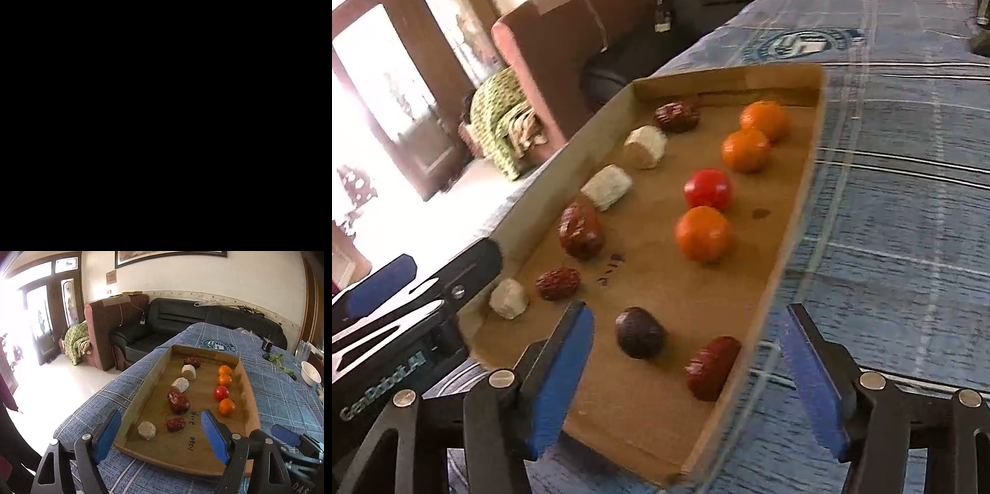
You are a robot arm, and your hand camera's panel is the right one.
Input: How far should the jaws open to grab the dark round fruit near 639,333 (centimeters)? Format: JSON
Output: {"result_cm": 2.8}
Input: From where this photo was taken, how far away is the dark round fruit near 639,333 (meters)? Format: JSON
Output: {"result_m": 0.167}
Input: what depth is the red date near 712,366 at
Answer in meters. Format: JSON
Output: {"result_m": 0.146}
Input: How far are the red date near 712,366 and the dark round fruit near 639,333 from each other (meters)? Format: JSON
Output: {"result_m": 0.041}
